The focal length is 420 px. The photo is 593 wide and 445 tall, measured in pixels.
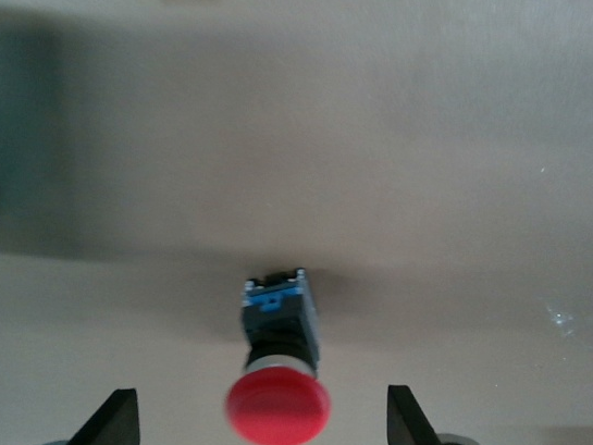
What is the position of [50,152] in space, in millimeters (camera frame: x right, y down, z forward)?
(-110, -31, 187)

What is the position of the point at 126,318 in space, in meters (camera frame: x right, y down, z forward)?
(-0.091, 0.051, 0.223)

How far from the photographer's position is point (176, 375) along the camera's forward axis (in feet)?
0.785

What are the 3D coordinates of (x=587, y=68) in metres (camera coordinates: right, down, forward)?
(0.119, -0.063, 0.176)

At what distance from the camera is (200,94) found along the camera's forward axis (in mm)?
178

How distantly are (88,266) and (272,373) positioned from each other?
0.119 meters

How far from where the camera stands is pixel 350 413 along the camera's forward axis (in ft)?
0.828

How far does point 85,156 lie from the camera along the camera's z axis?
7.41 inches

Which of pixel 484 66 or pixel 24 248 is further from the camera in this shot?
pixel 24 248

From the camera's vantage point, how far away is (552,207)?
7.86 inches

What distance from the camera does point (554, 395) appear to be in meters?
0.248

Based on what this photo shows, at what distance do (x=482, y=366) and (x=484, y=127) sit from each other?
136 millimetres

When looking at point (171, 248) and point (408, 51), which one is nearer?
point (408, 51)

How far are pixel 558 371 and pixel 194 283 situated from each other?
8.37 inches

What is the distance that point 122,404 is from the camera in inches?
5.28

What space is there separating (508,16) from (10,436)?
0.354 m

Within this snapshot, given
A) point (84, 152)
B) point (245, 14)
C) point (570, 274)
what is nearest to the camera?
point (245, 14)

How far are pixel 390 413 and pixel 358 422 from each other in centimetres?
12.8

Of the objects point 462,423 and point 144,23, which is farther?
point 462,423

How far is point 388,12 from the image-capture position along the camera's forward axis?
0.548 feet

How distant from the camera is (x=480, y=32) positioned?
170 millimetres

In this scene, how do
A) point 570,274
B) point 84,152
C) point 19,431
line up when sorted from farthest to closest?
point 19,431
point 570,274
point 84,152

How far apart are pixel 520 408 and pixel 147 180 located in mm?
251
